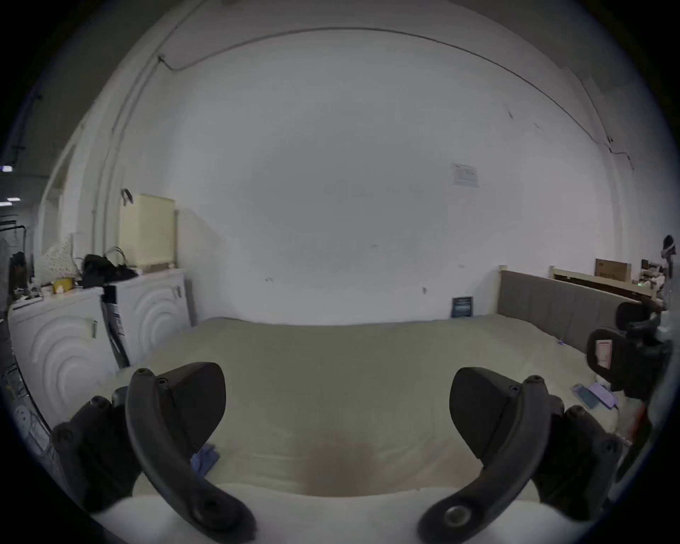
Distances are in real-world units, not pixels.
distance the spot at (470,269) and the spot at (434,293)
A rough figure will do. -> About 0.32 m.
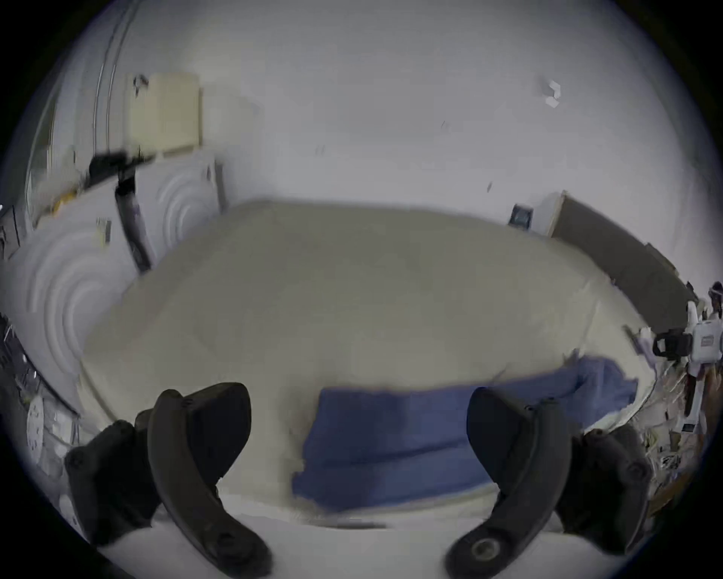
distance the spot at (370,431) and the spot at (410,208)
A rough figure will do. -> About 1.04 m.
